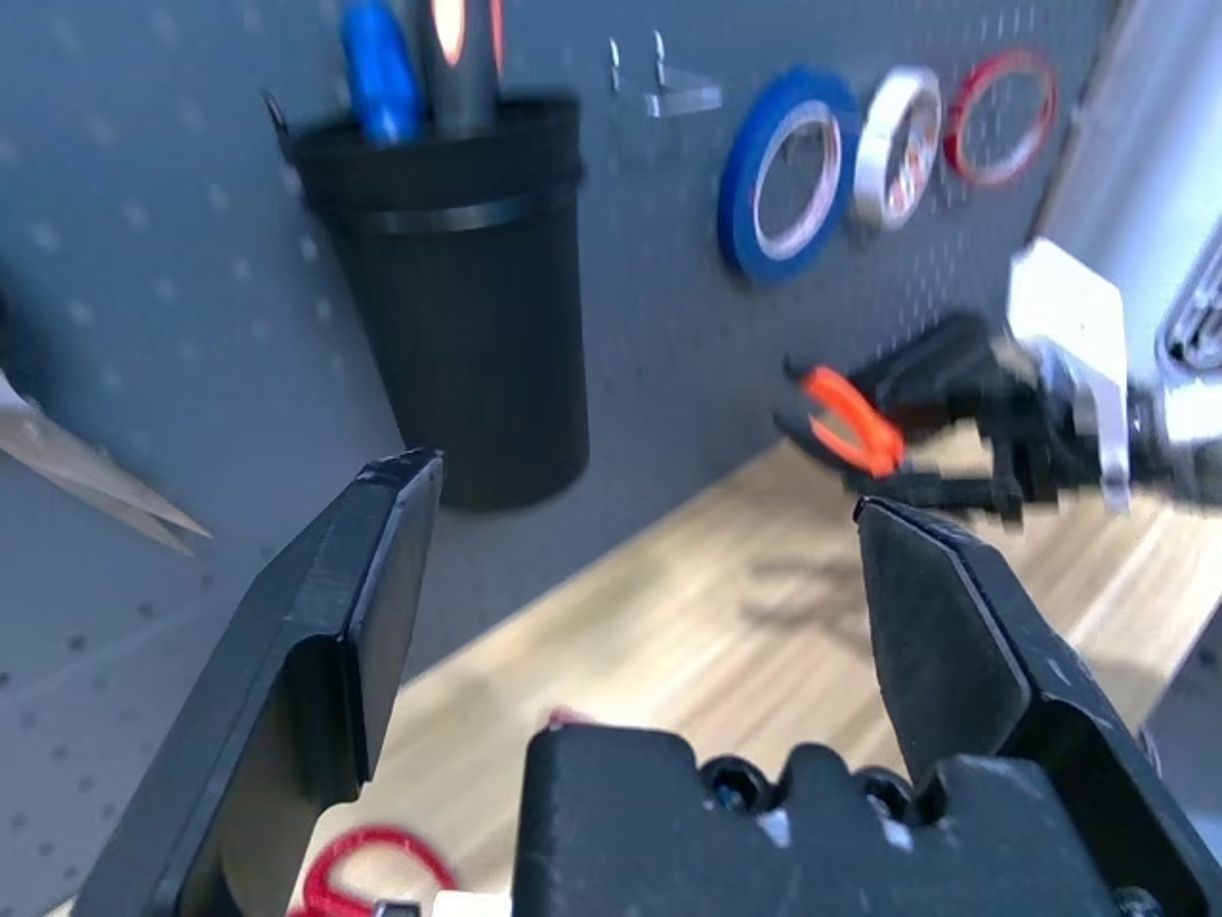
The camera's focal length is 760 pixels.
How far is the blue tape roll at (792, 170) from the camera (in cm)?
42.1
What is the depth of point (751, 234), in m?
0.412
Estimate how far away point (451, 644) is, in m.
0.410
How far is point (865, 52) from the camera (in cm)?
43.6
